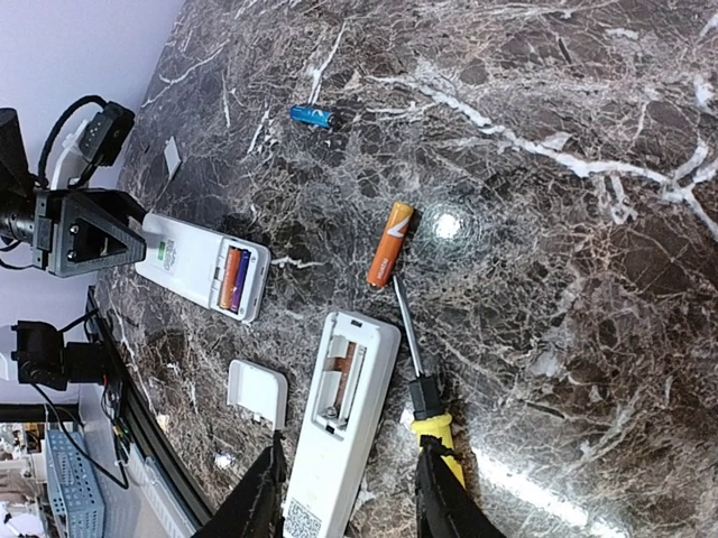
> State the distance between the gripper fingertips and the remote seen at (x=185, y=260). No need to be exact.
226 mm
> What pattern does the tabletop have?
It has a marble pattern with white veins running through a dark brownish grey.
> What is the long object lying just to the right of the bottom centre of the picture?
It is a screwdriver with a yellow and black handle.
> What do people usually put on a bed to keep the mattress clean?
A fitted sheet
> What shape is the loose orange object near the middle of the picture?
A small cylinder
